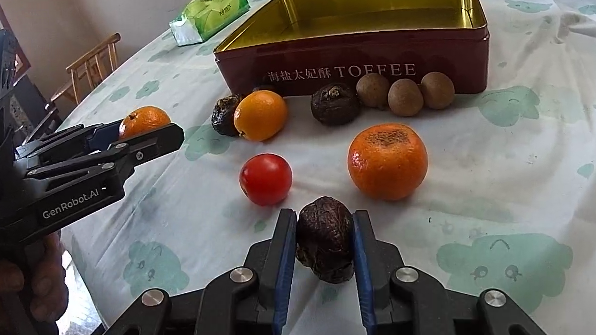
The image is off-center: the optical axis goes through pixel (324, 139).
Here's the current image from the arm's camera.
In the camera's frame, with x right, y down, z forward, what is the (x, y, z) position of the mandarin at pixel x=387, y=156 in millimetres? (31, 6, 139)
